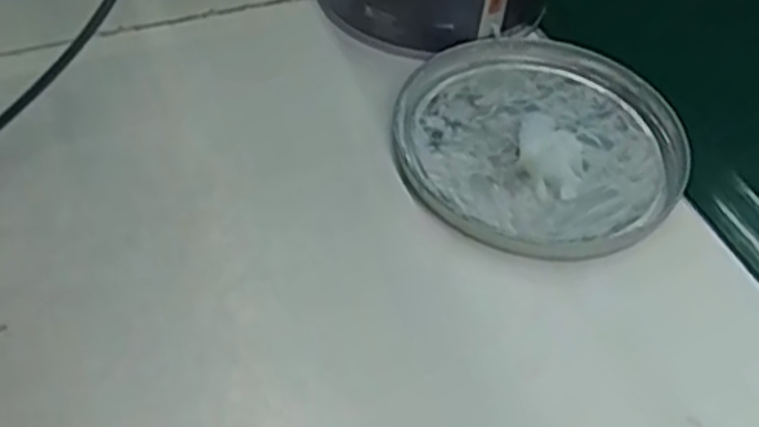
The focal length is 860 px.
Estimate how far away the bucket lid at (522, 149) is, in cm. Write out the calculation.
Edge pixels: (393, 147), (691, 149)
Actual size ≈ 14.0 cm
Size in the image = sqrt((691 - 393)^2 + (149 - 147)^2) = 298 px
Distance = focal length * actual size / size in the image = 860 * 14.0 / 298 = 40.4 cm
